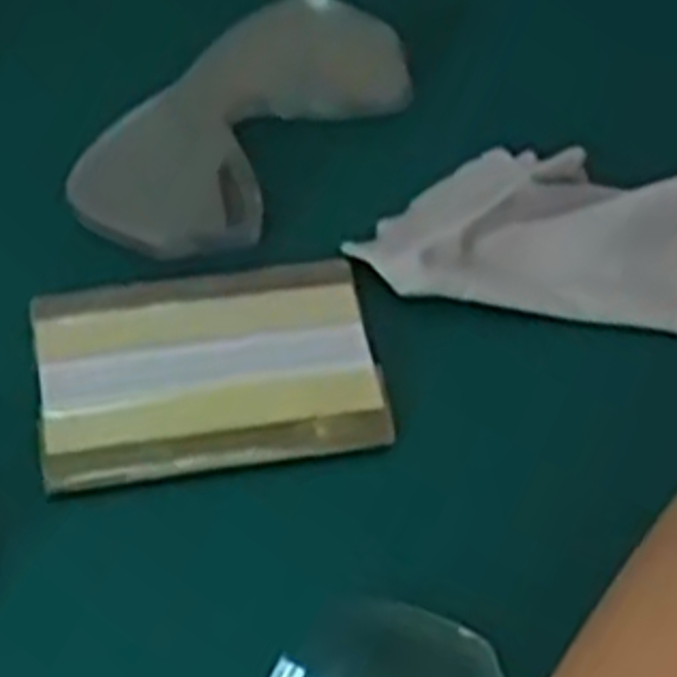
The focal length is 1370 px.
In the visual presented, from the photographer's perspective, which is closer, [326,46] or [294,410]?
[294,410]

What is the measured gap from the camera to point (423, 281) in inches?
17.10

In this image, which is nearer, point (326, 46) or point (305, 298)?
point (305, 298)

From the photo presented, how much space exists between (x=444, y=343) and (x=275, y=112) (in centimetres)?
11.8

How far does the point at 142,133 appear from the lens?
0.471 m

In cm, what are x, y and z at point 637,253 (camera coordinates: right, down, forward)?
(9.7, -2.7, 44.6)

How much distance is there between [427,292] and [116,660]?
14.8 cm

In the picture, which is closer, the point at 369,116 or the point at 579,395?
the point at 579,395

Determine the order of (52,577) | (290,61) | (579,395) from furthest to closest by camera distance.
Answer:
1. (290,61)
2. (579,395)
3. (52,577)

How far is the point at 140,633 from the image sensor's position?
0.385m

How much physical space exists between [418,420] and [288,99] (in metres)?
0.143

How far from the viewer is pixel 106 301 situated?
43.0cm

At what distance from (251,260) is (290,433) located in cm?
7.3

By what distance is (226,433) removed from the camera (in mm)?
404

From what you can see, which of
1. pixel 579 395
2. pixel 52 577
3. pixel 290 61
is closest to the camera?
pixel 52 577

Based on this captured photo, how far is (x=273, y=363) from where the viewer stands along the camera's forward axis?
1.369ft

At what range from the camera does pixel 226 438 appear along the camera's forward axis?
15.86 inches

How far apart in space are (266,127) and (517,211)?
0.099 meters

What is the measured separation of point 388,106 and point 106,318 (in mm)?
143

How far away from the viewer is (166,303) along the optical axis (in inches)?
16.94

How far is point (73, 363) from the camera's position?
1.359 feet

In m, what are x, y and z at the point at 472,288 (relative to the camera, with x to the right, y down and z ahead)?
(0.042, -0.016, 0.435)

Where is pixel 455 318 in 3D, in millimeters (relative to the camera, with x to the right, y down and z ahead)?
(37, -6, 431)
